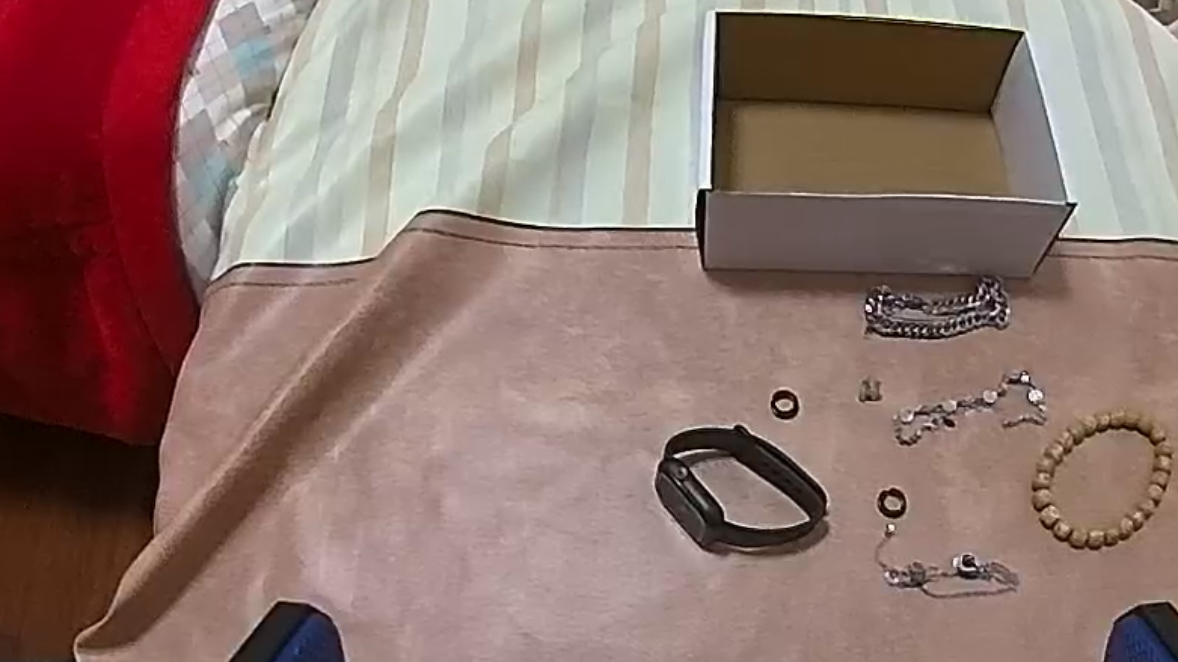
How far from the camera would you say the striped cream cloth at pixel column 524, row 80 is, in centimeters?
That's 52.5 cm.
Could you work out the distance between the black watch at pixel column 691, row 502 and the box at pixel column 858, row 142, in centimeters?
Best guess: 23.1 cm.
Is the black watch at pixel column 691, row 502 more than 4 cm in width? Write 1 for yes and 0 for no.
1
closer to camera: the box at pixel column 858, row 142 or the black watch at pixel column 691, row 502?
the black watch
